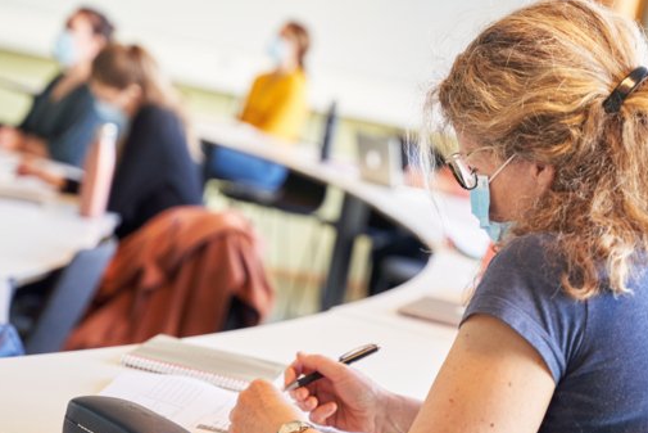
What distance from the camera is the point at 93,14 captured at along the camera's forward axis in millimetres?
6049

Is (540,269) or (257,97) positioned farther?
(257,97)

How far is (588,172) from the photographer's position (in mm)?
1330

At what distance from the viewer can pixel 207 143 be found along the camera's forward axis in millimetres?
6740

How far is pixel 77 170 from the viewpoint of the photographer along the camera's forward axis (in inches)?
187

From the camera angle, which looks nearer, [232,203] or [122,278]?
[122,278]

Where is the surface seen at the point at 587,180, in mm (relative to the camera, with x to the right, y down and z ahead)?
(309, -42, 1331)

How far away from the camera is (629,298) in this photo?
4.18 feet

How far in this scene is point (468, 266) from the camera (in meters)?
3.50

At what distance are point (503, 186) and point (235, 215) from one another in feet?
5.82

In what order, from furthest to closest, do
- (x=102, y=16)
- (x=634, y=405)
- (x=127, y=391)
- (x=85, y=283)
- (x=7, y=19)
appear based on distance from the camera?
(x=7, y=19) > (x=102, y=16) > (x=85, y=283) > (x=127, y=391) > (x=634, y=405)

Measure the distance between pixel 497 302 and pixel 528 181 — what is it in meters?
0.21

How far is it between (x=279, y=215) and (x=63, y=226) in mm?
4450

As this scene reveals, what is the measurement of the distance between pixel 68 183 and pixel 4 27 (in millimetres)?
3686

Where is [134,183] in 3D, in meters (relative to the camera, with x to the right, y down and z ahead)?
(-0.70, -0.12, 4.22)

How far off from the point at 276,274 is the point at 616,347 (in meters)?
6.70

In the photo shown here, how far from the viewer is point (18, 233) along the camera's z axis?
3203 millimetres

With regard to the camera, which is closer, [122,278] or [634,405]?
[634,405]

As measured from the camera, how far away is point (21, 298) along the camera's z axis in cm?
355

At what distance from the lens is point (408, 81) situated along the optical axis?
7577 millimetres

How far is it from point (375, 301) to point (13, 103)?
5661 millimetres

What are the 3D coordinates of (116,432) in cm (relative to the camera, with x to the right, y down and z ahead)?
(-24, 25, 132)

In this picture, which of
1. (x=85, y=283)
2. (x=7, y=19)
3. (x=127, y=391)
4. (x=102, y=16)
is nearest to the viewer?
(x=127, y=391)
